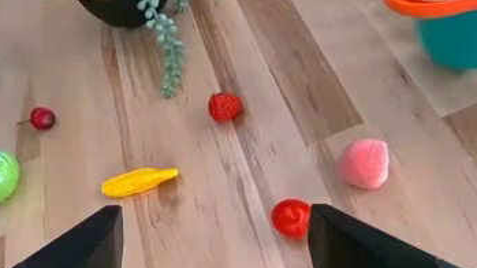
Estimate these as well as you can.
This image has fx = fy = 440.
Hey, can you tell me if the pink ball is wider than 6cm? Format: JSON Answer: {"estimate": false}
With respect to the small red berry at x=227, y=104, is the pink ball on the right or the left as seen in the photo? Format: JSON Answer: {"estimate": "right"}
In the frame, is the pink ball to the right or to the left of the red tomato at x=290, y=213? Format: JSON Answer: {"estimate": "right"}
